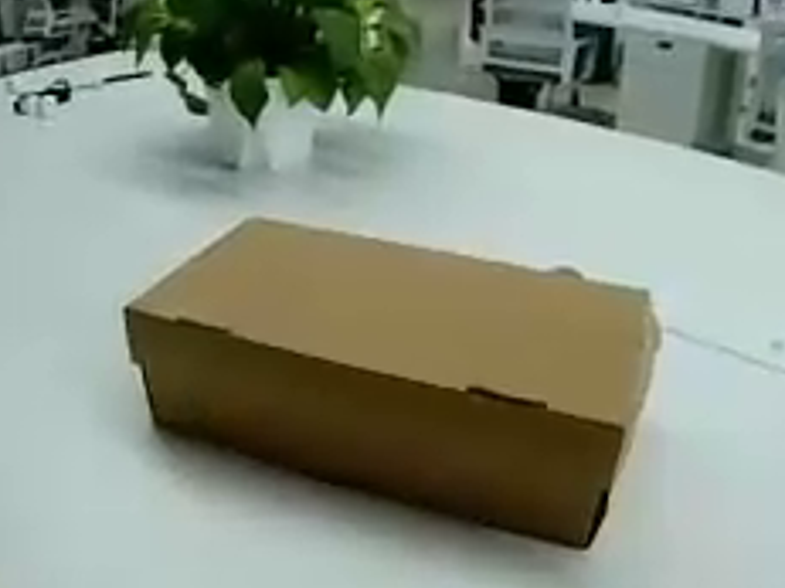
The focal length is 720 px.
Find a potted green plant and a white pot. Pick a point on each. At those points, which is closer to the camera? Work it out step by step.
Potted green plant: at (270, 35), depth ≈ 79.1 cm
White pot: at (280, 144), depth ≈ 90.7 cm
Comparison: 79.1 < 90.7
Answer: potted green plant
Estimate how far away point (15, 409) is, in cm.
45.8
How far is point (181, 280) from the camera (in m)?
0.444
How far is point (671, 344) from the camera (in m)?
0.568
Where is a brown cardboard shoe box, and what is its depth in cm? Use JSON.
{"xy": [467, 389], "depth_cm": 35.1}
